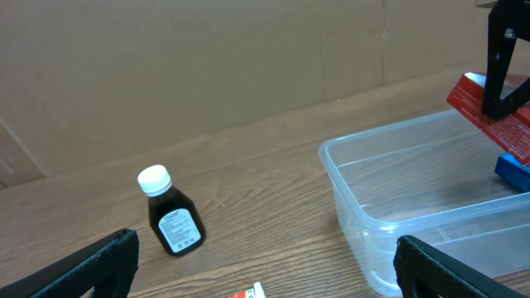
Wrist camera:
> right shift needed to reach the container at pixel (418, 186)?
Yes
> How far across, left or right, is the white cap at pixel (153, 177) from the jaws? No need to be exact. Tell me briefly.
My estimate is 12 cm left.
> How far from the camera would you say the container at pixel (418, 186) is? No need to be exact. Tell me briefly.
It's roughly 33 cm from the lens.
> How far is the white cap at pixel (153, 177) in front of your fingers, counting only the gripper's forward direction? No need to be exact. Tell me briefly.
16 cm or so.
